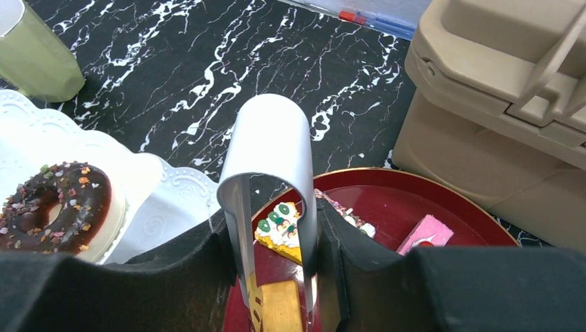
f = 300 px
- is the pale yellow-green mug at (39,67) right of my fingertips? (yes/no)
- No
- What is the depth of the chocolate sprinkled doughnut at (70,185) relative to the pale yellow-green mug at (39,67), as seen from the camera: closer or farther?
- Closer
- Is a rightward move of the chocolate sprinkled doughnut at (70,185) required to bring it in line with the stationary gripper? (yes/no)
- Yes
